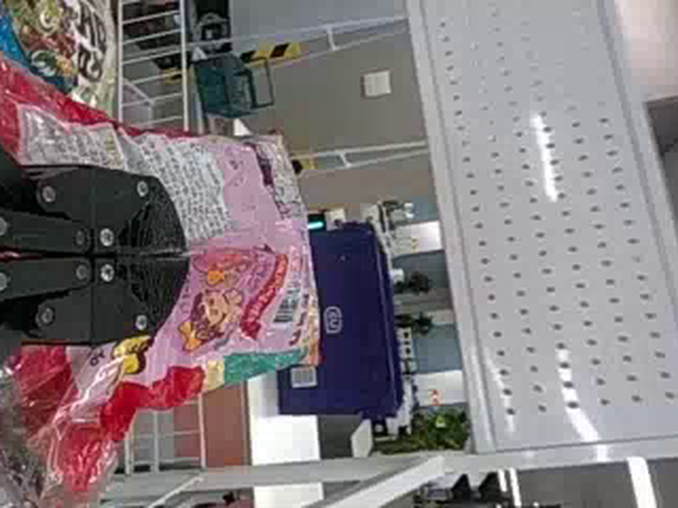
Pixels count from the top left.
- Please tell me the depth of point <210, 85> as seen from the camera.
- Approximately 183.0 cm.
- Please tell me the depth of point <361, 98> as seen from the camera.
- Approximately 229.0 cm.
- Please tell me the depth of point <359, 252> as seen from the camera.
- Approximately 129.1 cm.
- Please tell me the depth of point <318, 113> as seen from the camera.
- Approximately 233.1 cm.
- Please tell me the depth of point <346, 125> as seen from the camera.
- Approximately 228.8 cm.
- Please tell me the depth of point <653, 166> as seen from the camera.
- Approximately 39.6 cm.
